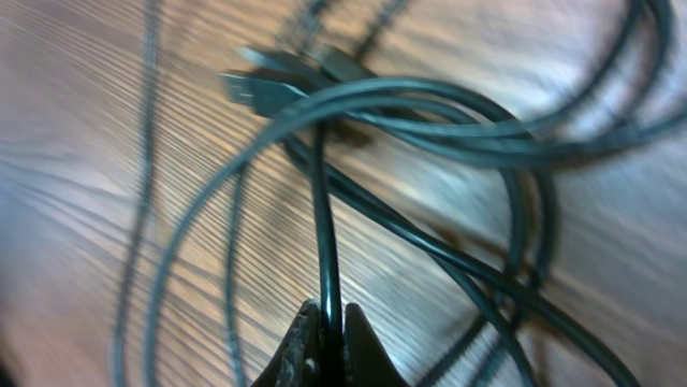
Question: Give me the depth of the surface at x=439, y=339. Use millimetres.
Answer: Approximately 125 mm.

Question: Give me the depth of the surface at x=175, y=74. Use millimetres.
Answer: Approximately 197 mm.

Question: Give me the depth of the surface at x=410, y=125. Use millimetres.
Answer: Approximately 123 mm.

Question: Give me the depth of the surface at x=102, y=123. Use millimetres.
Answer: Approximately 231 mm.

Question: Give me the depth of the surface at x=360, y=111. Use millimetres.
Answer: Approximately 130 mm.

